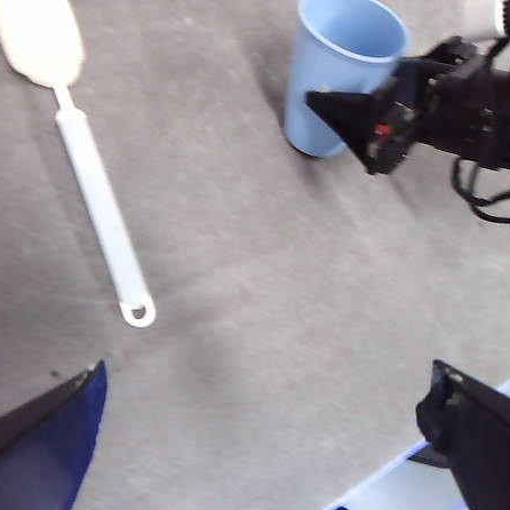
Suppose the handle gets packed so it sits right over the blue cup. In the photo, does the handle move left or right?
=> right
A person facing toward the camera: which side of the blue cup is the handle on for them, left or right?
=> right
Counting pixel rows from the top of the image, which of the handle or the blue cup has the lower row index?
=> the blue cup
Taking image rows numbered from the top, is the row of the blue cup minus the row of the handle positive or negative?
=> negative
